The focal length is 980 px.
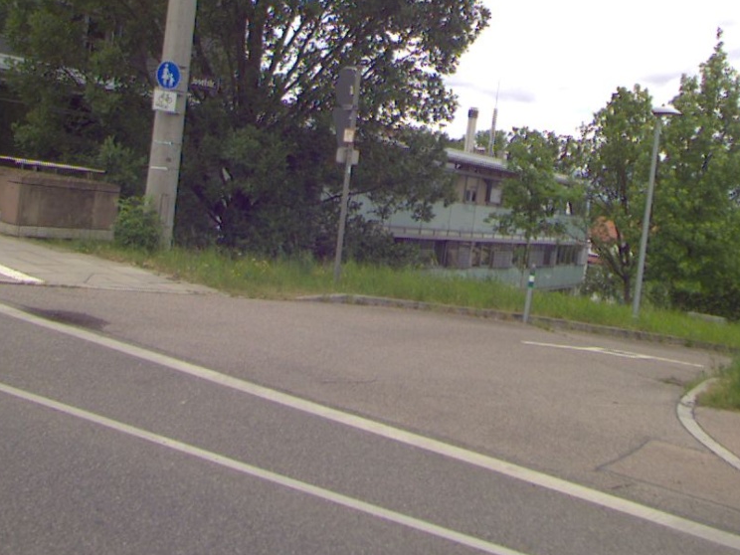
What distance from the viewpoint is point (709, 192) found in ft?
88.6

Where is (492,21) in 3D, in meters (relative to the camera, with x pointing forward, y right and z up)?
(23.42, 2.99, 5.97)

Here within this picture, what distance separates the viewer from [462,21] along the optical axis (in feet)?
65.4

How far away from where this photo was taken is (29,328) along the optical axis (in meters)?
8.93

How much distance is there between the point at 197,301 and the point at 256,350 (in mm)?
2899

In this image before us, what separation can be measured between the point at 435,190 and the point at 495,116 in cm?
3802

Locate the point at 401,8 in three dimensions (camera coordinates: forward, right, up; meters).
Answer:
(17.47, 0.58, 4.68)

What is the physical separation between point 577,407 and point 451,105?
1270 cm

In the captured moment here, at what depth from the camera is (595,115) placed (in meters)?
35.4

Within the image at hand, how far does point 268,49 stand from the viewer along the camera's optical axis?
1723cm

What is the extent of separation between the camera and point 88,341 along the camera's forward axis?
8.61 meters

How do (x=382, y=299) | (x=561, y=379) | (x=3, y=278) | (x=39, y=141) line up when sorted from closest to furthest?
1. (x=561, y=379)
2. (x=3, y=278)
3. (x=382, y=299)
4. (x=39, y=141)

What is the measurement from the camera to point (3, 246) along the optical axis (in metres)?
13.8

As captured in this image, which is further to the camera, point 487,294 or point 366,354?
point 487,294

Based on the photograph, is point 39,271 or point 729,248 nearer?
point 39,271

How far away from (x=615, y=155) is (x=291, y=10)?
16592mm

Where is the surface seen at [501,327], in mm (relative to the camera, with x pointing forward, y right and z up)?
(14612, 1955, -704)

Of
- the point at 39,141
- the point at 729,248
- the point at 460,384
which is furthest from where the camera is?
the point at 729,248

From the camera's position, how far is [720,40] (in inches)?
1083

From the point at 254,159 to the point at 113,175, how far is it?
2.44m

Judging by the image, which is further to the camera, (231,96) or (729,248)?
(729,248)

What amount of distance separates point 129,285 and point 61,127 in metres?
8.80

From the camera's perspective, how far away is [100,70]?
17383 mm
